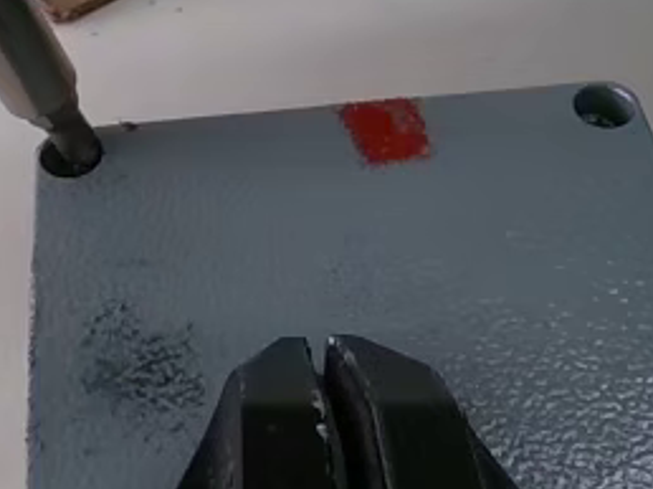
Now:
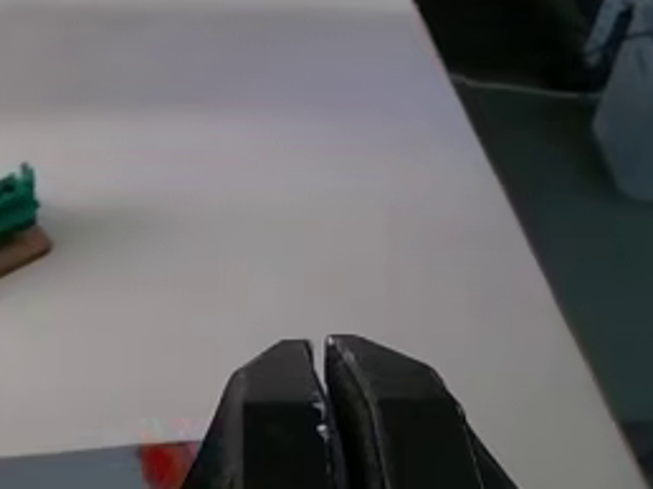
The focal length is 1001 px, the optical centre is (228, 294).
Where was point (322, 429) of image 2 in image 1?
on the gripper
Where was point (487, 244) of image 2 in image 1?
out of view
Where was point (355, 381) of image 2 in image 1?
on the gripper
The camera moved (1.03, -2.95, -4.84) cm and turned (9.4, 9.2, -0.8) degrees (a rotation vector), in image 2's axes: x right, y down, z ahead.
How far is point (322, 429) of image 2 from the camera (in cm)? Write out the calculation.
Same point in image 1: it moves with the camera, so can't triangulate
Depth ≈ 7.5 cm
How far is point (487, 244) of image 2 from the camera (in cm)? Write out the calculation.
Same point in image 1: out of view, so can't triangulate
Depth ≈ 30.8 cm
